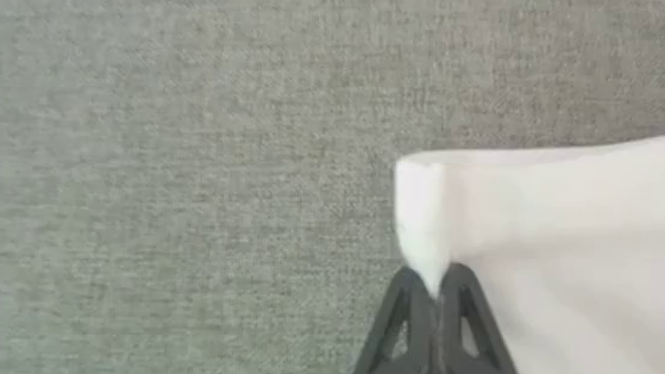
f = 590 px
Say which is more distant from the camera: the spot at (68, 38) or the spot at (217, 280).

The spot at (68, 38) lies farther out.

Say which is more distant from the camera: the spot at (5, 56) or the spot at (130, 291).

The spot at (5, 56) lies farther out.

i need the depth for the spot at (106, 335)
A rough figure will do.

Close to 5 inches.

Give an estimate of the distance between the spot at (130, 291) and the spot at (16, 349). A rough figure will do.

roughly 1 inch

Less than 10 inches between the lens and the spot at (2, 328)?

Yes

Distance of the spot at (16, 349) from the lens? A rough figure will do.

Close to 5 inches.

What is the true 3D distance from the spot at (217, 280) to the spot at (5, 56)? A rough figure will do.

The distance is about 3 inches.

